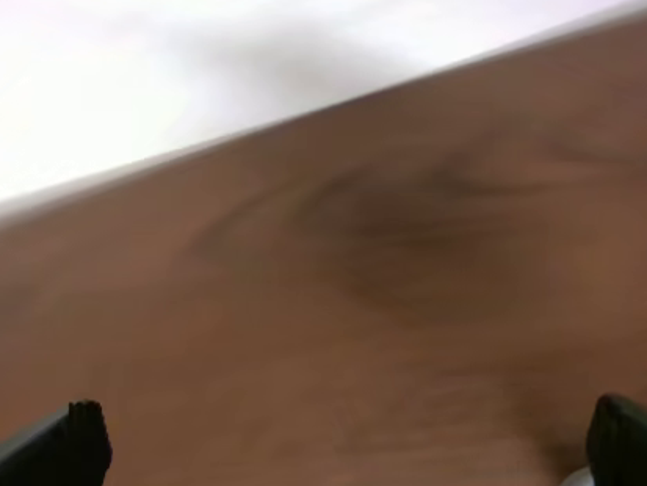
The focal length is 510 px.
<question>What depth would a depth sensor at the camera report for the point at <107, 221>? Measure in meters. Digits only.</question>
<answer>0.47</answer>
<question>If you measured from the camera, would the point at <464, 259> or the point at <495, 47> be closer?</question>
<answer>point at <464, 259></answer>
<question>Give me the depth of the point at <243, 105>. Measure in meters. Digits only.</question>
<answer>0.45</answer>
